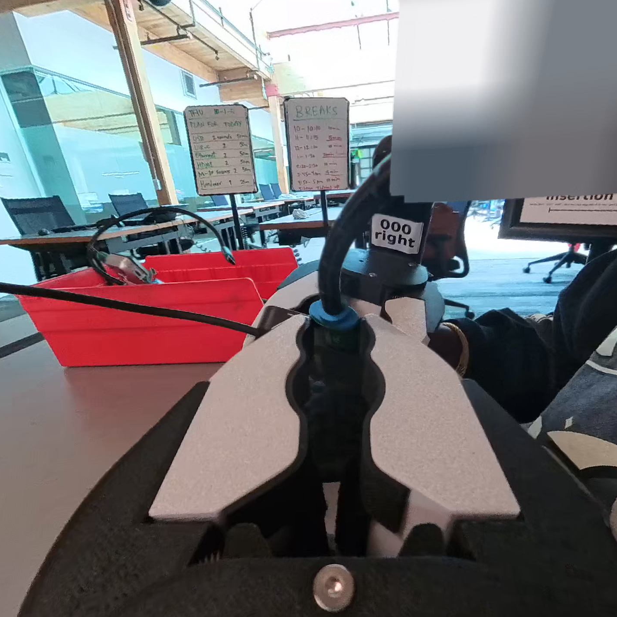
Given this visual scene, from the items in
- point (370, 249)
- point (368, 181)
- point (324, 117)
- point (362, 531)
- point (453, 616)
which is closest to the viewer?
point (453, 616)

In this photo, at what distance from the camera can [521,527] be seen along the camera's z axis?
5.4 centimetres

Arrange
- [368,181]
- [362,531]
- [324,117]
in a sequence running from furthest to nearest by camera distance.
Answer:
[324,117], [362,531], [368,181]

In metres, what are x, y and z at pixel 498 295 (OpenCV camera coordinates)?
(1.504, -0.085, 2.641)

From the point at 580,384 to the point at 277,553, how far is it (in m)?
0.195

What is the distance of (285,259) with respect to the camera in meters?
0.569

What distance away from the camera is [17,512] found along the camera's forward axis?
0.768ft

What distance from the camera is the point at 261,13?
536.7cm

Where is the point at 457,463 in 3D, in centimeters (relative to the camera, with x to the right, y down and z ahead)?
(3.1, 3.2, 6.6)

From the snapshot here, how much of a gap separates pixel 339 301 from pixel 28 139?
646.7 centimetres

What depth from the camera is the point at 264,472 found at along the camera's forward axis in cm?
6.7

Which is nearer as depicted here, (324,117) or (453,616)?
(453,616)

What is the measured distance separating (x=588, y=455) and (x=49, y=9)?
6204 mm

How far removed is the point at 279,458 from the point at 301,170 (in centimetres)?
155.8

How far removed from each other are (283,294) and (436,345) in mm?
140

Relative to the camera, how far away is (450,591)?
0.043 meters

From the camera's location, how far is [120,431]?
0.312 m

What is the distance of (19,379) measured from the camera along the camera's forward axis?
444mm

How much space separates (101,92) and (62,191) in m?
1.557

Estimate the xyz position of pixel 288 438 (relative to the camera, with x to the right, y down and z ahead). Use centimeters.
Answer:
(-0.4, 2.9, 7.5)

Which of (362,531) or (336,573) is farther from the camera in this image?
(362,531)

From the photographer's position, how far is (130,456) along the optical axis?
0.242 feet
